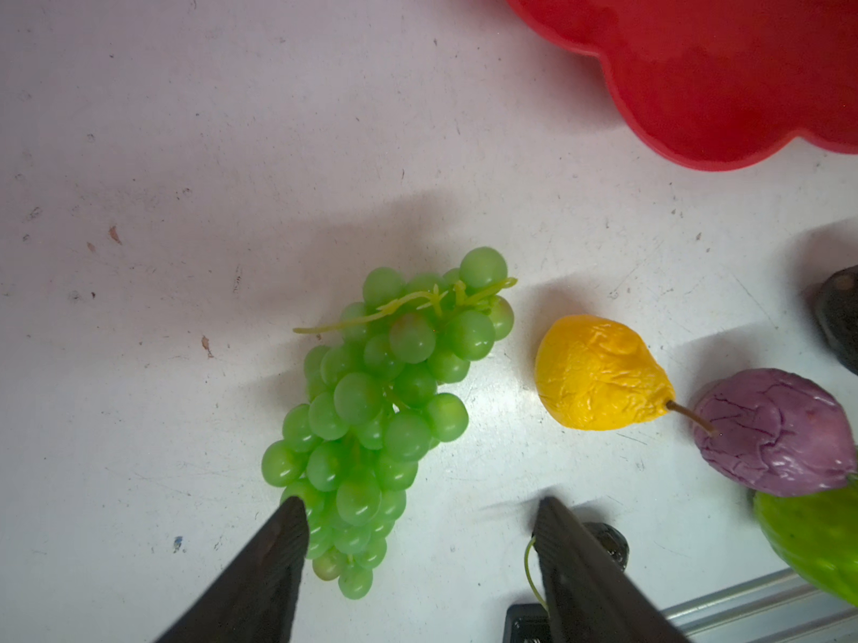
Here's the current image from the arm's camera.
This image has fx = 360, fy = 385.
Can you confirm the jaws are lined up with the yellow fruit to within 1 inch? Answer: No
Measure the gap from the fingertips to the glossy scalloped bowl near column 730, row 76. Report lengths in inches. A rough figure will do. Answer: The gap from the gripper tips to the glossy scalloped bowl is around 9 inches.
